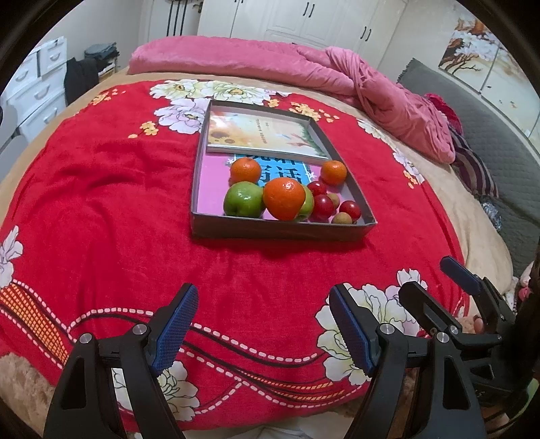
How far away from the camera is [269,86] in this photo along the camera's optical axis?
581mm

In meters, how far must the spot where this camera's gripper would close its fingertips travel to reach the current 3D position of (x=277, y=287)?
0.077

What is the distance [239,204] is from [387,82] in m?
0.763

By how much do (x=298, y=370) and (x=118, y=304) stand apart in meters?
0.180

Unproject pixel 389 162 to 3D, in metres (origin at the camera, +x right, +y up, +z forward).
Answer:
(0.299, 0.166, 0.421)

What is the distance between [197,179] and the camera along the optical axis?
0.231 m

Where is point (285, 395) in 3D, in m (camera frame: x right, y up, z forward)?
(0.018, -0.154, 0.151)

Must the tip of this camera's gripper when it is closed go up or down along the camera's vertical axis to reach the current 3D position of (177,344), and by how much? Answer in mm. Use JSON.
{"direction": "down", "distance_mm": 18}

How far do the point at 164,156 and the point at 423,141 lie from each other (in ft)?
2.919

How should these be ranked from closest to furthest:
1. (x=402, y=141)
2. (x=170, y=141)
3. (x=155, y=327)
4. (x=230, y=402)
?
(x=155, y=327)
(x=230, y=402)
(x=170, y=141)
(x=402, y=141)

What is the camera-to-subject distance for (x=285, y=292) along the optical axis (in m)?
0.202

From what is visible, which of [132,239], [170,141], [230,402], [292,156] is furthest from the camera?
[292,156]

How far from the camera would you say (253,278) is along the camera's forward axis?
0.664 feet

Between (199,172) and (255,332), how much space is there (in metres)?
0.197

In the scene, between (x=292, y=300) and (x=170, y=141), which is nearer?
(x=292, y=300)

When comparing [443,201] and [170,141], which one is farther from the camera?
[443,201]

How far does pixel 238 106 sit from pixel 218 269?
342 millimetres

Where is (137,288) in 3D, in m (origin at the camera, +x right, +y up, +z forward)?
(-0.117, -0.052, 0.159)

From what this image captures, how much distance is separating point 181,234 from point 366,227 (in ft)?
0.708

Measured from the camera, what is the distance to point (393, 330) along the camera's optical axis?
0.069 m

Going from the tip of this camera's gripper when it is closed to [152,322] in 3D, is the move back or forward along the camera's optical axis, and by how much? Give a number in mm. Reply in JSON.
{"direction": "back", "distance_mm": 54}

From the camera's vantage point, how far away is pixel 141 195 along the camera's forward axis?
0.735 ft

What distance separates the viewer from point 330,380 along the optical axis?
0.166m

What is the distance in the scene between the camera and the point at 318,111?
47.8 centimetres

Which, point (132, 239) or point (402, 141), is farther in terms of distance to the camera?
point (402, 141)

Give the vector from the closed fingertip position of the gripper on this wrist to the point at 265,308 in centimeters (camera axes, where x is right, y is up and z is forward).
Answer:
(0.0, -3.8, 5.8)

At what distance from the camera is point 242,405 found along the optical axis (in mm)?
137
